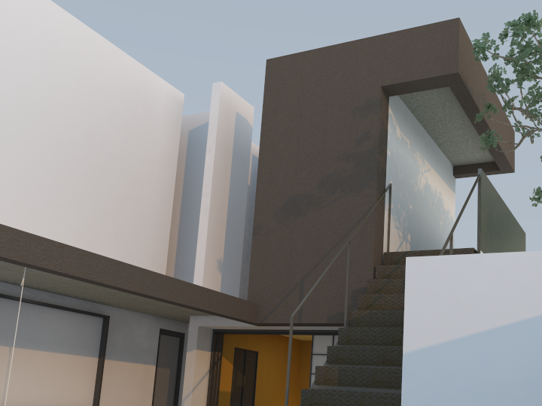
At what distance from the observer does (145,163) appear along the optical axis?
9947mm

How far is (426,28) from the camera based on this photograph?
8.50 m

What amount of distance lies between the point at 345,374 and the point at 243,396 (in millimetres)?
4405

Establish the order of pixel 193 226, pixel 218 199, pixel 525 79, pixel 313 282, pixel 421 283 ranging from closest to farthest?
pixel 421 283 → pixel 525 79 → pixel 313 282 → pixel 218 199 → pixel 193 226

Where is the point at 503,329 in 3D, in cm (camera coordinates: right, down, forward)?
(175, 95, 490)

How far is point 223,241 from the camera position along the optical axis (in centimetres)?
1005

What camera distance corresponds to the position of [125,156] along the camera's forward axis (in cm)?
959

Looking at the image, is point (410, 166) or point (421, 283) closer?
point (421, 283)

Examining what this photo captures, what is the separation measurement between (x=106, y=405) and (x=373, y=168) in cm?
471

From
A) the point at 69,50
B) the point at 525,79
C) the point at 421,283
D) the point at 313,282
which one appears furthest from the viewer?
the point at 69,50

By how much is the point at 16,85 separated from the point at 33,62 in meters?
0.43

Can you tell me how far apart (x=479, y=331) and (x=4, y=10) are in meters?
6.46

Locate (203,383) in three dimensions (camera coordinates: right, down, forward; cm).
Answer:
(-96, 257, 928)

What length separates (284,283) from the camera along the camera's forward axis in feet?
27.7

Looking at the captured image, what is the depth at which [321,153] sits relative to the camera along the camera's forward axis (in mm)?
8742

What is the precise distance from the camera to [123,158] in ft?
31.3

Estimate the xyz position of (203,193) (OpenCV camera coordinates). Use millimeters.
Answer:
(-998, -134, 9957)

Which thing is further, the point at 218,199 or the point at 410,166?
the point at 218,199

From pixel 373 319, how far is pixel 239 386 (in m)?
3.87

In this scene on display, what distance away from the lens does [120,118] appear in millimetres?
9583

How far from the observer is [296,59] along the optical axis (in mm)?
9397

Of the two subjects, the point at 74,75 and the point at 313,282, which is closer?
the point at 313,282

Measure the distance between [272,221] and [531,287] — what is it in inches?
173
